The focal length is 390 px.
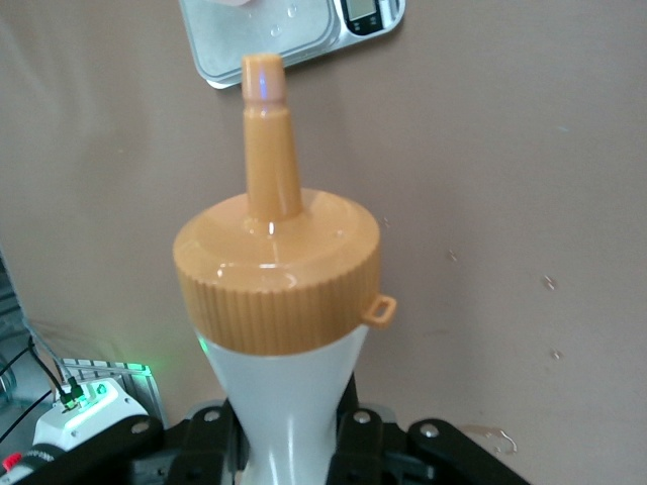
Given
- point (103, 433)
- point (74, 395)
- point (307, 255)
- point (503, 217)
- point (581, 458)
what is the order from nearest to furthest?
1. point (307, 255)
2. point (103, 433)
3. point (503, 217)
4. point (581, 458)
5. point (74, 395)

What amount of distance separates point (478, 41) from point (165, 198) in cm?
38.0

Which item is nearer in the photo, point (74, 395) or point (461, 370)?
point (461, 370)

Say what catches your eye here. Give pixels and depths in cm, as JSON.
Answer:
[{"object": "sauce bottle", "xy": [279, 303], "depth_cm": 7.8}]

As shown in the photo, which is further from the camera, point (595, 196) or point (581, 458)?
point (581, 458)

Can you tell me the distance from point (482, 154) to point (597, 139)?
0.09m

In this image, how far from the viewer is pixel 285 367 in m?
0.09

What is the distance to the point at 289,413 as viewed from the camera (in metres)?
0.10

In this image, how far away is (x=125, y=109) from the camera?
1.539 ft

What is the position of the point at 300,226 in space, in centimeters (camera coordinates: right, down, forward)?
(-0.6, -0.4, 9.1)

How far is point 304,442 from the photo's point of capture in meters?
0.11

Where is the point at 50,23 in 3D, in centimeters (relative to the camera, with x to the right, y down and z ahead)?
(-33.9, -27.1, 47.7)

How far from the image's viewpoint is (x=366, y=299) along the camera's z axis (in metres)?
0.09

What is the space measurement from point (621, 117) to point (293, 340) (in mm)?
334

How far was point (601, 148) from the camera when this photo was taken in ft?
1.00

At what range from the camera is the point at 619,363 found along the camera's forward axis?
1.116 ft

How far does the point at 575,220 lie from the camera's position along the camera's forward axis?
1.063 ft

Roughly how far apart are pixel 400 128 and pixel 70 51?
42.4 cm
